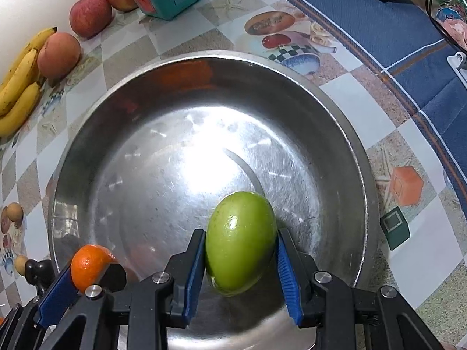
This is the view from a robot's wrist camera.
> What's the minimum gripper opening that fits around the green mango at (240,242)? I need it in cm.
3.4
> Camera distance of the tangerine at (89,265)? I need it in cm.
10.9
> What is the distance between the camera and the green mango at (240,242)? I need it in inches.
4.0
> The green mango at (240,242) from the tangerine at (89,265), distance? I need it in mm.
96
